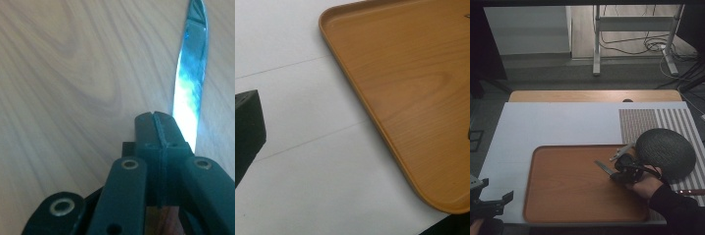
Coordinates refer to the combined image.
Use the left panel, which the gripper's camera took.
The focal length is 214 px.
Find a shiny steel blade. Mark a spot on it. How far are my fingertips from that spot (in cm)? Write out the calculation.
Where the fingertips would meet: at (149, 129), depth ≈ 11.2 cm
Shiny steel blade: at (190, 83), depth ≈ 12.0 cm
Ahead = object depth - fingertip depth = 12.0 - 11.2 = 0.8 cm
Right of the fingertips ≈ 2.4 cm
Down from the fingertips ≈ -2.5 cm
Total distance = √(ahead² + right² + down²) = √(0.8² + 2.4² + (-2.5)²) = 3.6 cm
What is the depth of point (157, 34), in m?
0.129
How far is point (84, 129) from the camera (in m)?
0.123
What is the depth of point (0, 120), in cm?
13.1
